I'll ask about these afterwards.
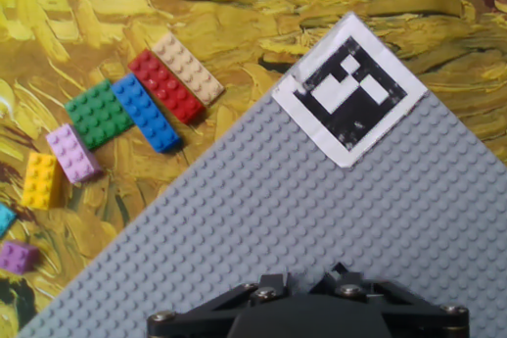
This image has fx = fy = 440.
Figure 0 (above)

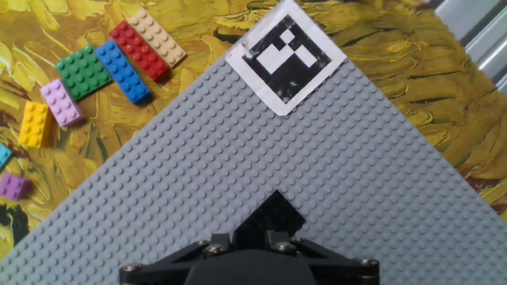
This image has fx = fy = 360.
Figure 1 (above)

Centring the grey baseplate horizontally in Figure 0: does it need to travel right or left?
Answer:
left
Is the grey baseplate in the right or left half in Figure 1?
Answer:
right
